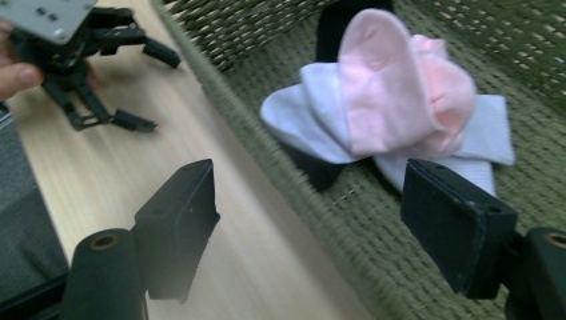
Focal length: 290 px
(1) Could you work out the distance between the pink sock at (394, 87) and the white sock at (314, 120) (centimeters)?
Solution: ~7.0 cm
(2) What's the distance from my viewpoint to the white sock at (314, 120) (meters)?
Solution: ~0.255 m
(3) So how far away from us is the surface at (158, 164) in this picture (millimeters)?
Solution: ~297 mm
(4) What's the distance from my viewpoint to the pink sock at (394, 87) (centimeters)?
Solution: ~23.2 cm
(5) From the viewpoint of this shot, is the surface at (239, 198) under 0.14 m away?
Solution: no
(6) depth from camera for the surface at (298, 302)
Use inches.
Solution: ~9.6 in
